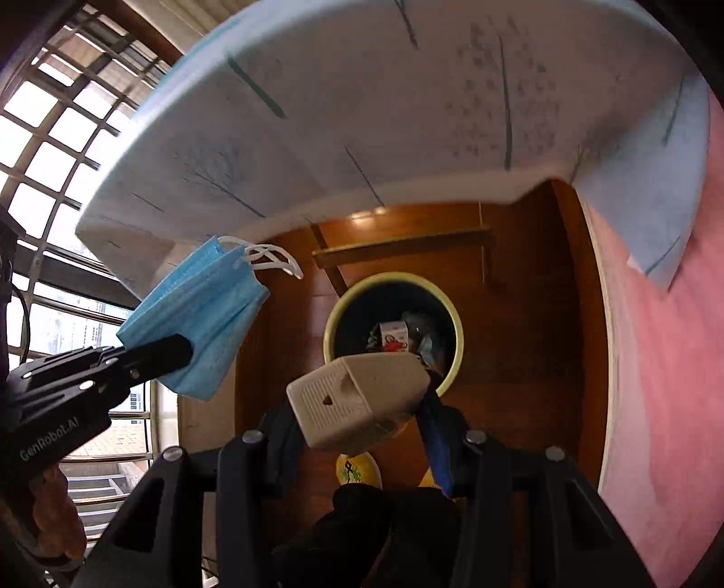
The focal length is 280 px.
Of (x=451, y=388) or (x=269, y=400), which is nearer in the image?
(x=451, y=388)

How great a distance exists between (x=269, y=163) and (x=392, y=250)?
431mm

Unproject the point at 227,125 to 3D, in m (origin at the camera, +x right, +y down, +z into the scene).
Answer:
(-0.087, -0.118, 0.131)

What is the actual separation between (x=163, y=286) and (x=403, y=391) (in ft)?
0.440

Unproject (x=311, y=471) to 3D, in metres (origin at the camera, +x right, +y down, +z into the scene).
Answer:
(-0.153, 0.482, 0.716)

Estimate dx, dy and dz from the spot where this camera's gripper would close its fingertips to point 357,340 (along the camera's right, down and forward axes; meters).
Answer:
(-0.014, 0.025, 0.437)

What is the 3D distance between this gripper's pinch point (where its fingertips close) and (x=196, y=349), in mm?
95

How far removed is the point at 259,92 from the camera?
4.40 inches

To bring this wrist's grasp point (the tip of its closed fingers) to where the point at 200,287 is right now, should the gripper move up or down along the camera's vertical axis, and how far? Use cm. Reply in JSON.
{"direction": "up", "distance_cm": 4.9}

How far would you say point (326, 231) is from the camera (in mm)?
838

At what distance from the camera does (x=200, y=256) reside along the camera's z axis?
5.19 inches

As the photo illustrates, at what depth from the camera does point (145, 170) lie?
5.93 inches

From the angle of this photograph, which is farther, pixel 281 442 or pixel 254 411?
pixel 254 411

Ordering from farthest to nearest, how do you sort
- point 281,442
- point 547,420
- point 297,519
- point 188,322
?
point 297,519
point 547,420
point 188,322
point 281,442

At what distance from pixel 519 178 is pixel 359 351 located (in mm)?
462

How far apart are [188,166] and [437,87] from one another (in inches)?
7.16

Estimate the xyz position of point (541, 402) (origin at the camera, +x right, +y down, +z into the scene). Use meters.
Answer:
(0.428, 0.221, 0.539)

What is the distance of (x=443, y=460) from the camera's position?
2.79 inches

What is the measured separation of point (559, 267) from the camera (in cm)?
57.3

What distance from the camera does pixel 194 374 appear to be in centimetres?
13.3

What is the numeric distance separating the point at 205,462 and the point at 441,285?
67.0 centimetres

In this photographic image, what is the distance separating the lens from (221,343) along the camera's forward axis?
0.470ft

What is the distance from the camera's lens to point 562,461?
5.7cm

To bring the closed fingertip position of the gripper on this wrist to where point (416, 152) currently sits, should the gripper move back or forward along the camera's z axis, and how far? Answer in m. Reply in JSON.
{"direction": "forward", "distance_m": 0.037}

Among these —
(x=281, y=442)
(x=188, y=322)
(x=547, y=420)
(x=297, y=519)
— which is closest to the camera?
(x=281, y=442)

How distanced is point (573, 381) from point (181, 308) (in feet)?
2.444

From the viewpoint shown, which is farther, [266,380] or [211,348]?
[266,380]
